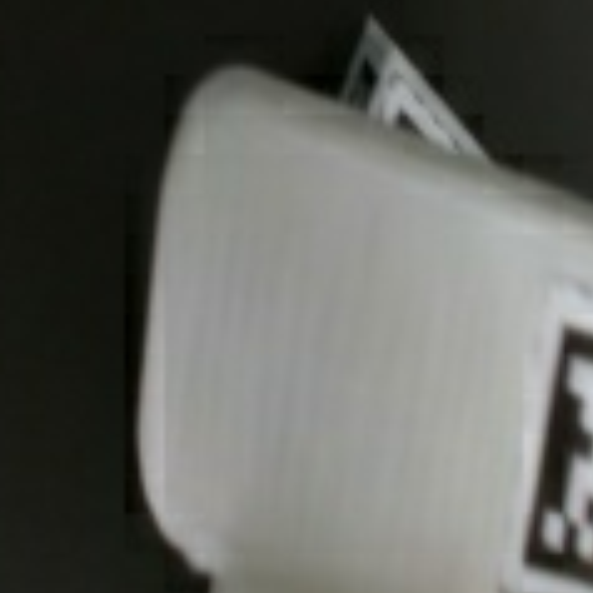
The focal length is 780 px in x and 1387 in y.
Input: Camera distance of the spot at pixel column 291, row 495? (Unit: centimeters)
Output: Approx. 10.0cm
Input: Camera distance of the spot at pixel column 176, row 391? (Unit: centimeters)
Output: Approx. 9.7cm
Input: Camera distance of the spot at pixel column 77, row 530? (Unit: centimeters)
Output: Approx. 20.0cm
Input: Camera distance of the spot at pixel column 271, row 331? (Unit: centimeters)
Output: Approx. 9.7cm
